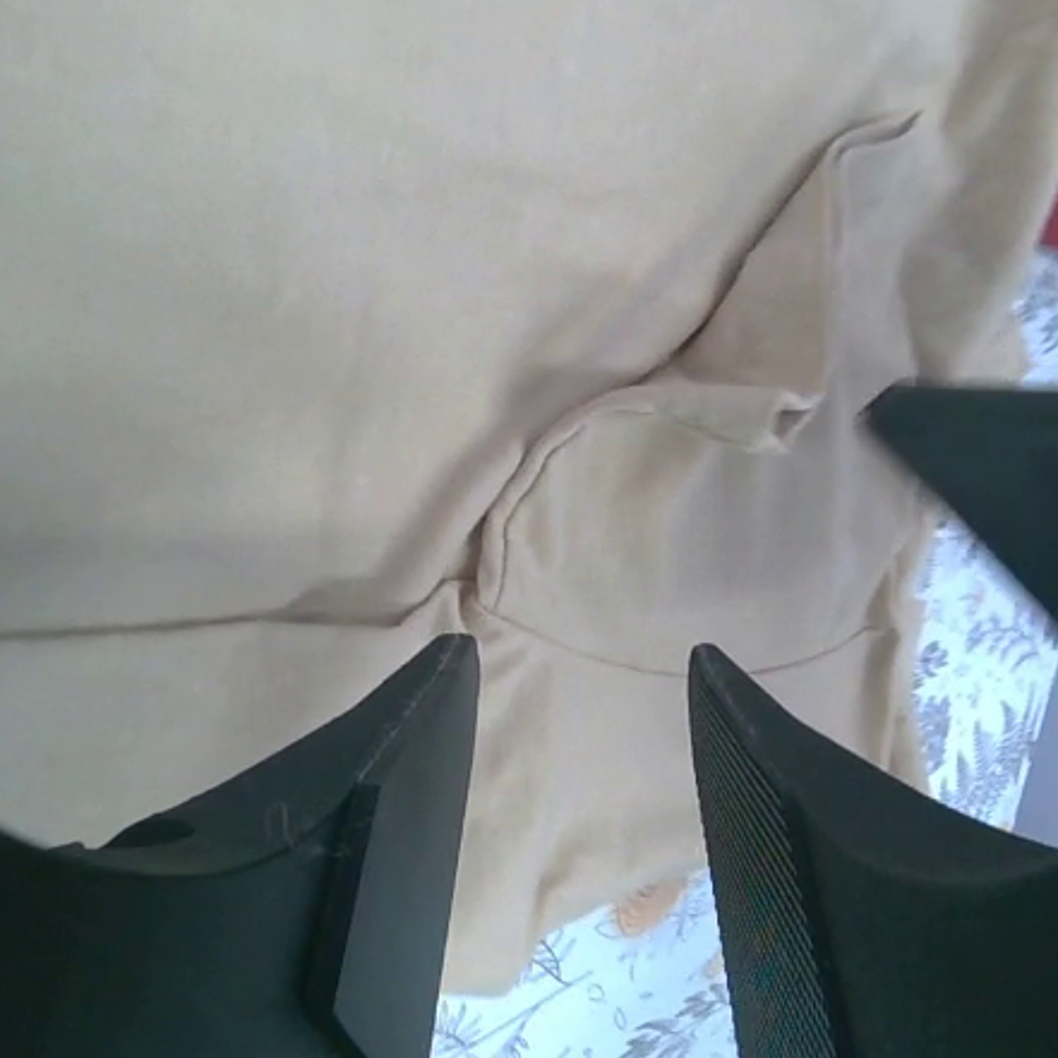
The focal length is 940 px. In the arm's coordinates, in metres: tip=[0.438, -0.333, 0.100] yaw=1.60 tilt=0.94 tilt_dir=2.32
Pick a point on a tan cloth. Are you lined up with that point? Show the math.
Tan cloth: pixel (274, 298)
Going straight down, the gripper lands at: (324, 554)
Offset right in the image ≈ -0.006 m
Offset up in the image ≈ 0.053 m
Image right, in the arm's axes = (cos(yaw), sin(yaw)) = (cos(1.60), sin(1.60)) = (-0.029, 1.000)
Image up, in the arm's axes = (-sin(yaw), cos(yaw)) = (-1.000, -0.029)
Move = offset right * image right + offset up * image up = -0.006 * (-0.029, 1.000) + 0.053 * (-1.000, -0.029) = (-0.053, -0.008) m
Target = tip + move = (0.438, -0.333) + (-0.053, -0.008) = (0.385, -0.341) m
Length of the move = sqrt((-0.053)^2 + (-0.008)^2) = 0.054 m
Lined up (within 0.02 m)? 0.054 >= 0.02, so no
